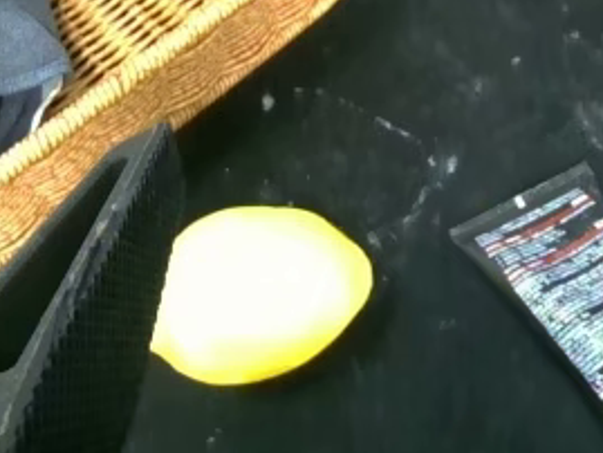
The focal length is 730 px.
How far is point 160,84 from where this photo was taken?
11.33 inches

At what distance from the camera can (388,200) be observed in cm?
33.0

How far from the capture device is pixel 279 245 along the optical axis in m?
0.270

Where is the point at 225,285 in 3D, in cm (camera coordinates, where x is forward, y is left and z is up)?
(26.4, 2.6, -2.0)

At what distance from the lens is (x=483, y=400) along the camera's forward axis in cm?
30.8

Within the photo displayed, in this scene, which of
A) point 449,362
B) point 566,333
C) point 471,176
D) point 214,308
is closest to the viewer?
point 214,308

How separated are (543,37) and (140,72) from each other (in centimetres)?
20.5

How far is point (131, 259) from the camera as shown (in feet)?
0.337

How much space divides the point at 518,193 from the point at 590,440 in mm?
112

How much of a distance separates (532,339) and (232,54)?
7.13 inches

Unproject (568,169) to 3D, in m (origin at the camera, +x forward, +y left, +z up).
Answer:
(0.334, -0.128, 0.027)

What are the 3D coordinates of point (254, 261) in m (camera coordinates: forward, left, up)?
(0.267, 0.016, -0.012)

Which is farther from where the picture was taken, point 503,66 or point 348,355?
point 503,66

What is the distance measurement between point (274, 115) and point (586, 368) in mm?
176

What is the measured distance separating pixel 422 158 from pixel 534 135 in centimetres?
5.8

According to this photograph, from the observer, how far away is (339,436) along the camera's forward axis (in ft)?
0.996

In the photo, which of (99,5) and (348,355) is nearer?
(348,355)

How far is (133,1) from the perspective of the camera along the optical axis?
345 mm

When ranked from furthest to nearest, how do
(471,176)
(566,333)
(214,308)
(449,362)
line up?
(471,176), (449,362), (566,333), (214,308)

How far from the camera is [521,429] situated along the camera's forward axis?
305 millimetres

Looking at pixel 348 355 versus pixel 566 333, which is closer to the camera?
pixel 566 333

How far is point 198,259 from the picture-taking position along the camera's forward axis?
26.7cm

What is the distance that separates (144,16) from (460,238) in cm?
17.9
